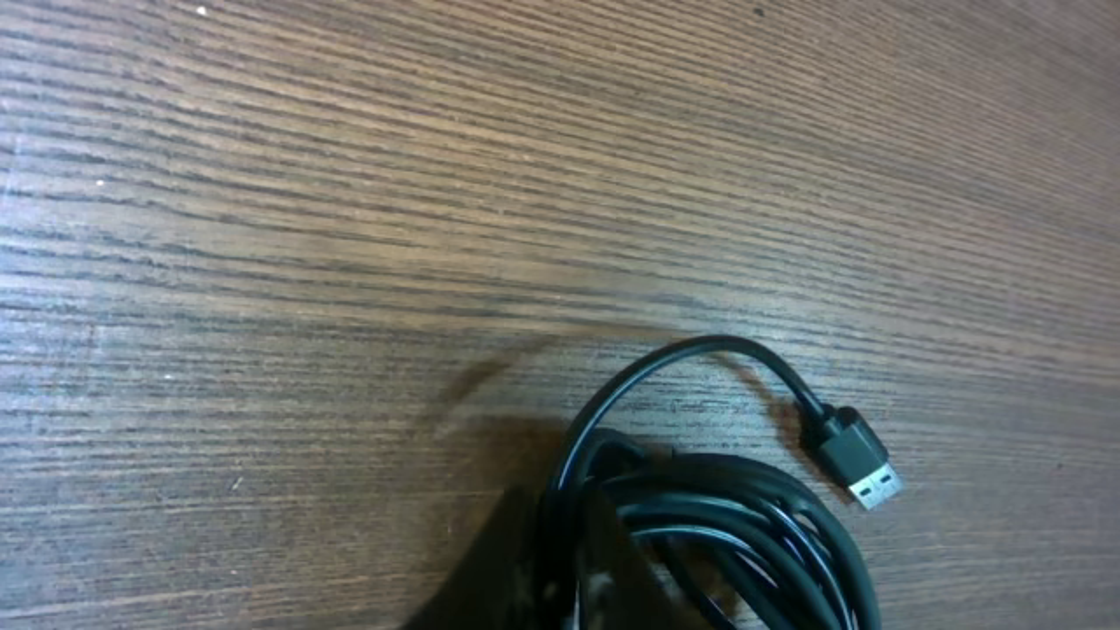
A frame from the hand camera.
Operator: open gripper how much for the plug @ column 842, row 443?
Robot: 1.5 cm.
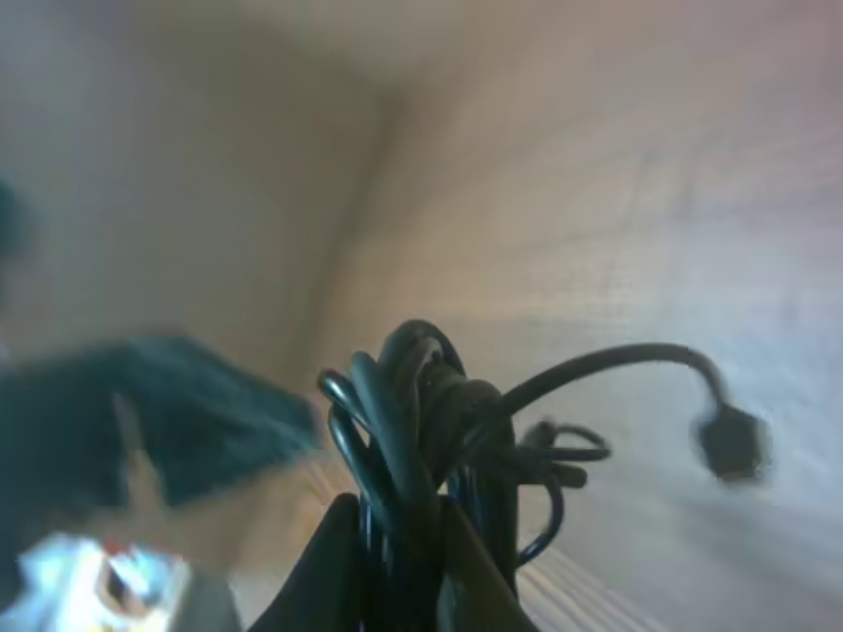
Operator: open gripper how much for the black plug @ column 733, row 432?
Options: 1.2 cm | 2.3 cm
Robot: 2.3 cm
